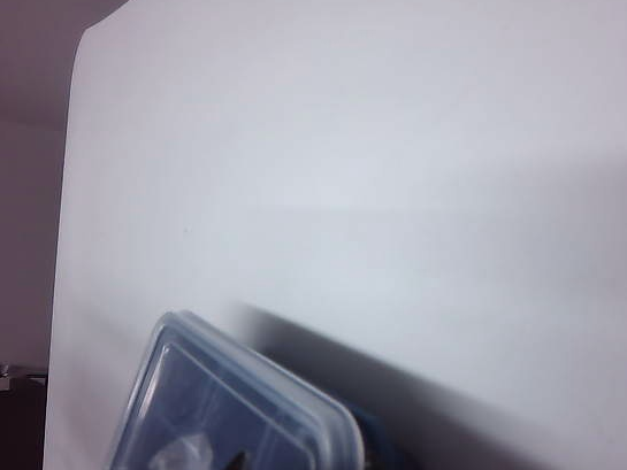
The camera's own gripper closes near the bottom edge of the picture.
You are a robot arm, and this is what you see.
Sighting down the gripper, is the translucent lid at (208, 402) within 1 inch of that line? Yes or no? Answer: no
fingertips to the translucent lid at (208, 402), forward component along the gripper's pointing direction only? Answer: 4.5 centimetres
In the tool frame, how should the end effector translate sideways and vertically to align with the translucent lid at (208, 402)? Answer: left 3.5 centimetres, then down 3.4 centimetres
